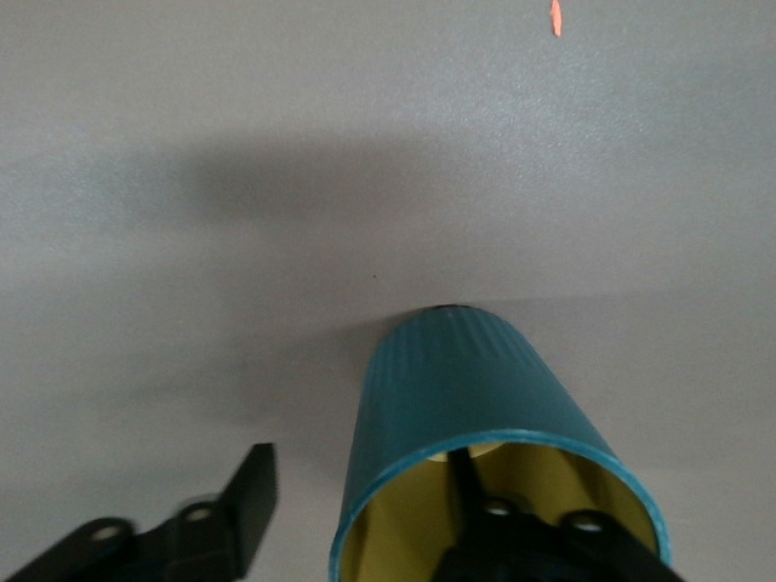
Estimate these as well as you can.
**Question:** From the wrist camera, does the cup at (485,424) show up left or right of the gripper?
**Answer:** Right.

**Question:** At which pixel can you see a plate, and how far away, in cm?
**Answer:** Not in frame.

